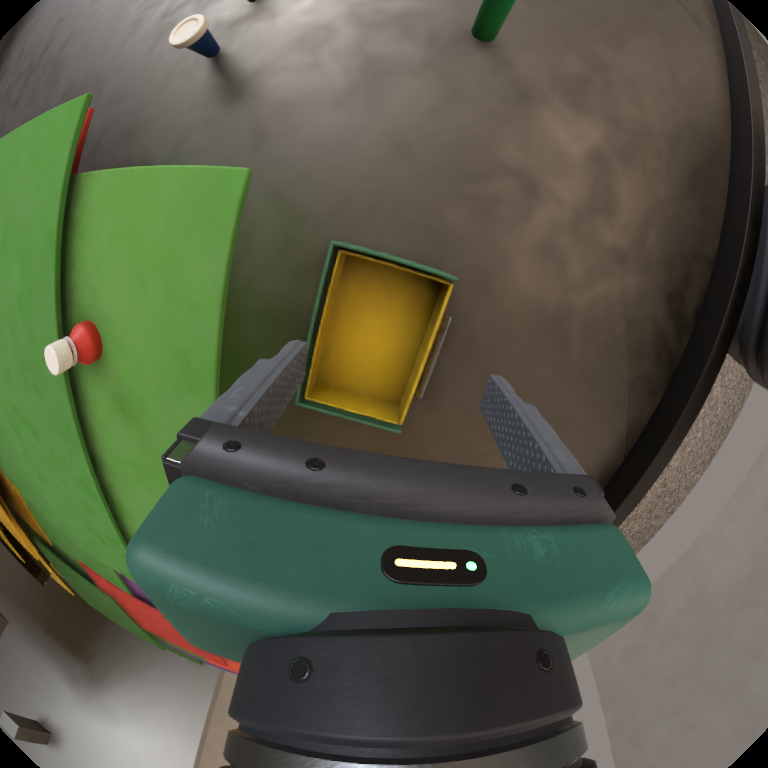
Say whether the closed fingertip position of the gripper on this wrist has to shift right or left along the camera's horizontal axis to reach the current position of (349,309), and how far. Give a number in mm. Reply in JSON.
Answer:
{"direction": "left", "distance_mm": 36}

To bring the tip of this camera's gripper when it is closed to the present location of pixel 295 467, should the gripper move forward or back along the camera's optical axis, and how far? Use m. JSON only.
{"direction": "back", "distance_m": 0.120}

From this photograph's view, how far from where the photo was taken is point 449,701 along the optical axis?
20 mm

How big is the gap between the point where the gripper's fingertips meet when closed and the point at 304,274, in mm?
123

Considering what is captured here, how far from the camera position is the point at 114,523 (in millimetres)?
263

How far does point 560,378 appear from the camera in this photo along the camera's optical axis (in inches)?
10.50

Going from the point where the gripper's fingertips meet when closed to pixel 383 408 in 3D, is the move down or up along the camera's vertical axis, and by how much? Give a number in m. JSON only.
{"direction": "down", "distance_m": 0.026}

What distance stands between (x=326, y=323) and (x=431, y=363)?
8.8 cm

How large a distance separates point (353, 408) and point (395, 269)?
0.116 meters

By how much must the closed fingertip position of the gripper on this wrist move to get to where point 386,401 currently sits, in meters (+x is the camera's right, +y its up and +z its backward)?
(-0.006, -0.020, -0.091)

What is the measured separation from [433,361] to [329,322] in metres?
0.090

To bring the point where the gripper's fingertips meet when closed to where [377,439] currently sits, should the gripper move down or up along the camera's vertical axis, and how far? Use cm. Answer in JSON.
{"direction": "down", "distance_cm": 5.9}

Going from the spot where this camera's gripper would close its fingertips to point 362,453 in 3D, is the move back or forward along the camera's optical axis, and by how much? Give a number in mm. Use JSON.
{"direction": "back", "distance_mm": 111}

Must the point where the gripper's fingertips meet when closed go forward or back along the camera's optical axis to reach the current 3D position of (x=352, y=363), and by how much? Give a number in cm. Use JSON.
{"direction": "forward", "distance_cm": 7.7}

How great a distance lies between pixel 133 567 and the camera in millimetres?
33

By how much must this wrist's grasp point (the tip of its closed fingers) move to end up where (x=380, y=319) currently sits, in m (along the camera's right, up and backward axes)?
(-0.011, 0.047, -0.060)

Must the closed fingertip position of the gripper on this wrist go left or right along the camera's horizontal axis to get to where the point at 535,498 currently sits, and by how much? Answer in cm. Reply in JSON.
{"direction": "right", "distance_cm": 3.0}

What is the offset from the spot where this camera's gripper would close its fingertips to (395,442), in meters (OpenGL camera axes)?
(0.003, -0.062, -0.117)

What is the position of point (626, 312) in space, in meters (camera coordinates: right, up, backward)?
(0.237, 0.070, -0.234)

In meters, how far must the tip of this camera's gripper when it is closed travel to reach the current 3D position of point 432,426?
0.123
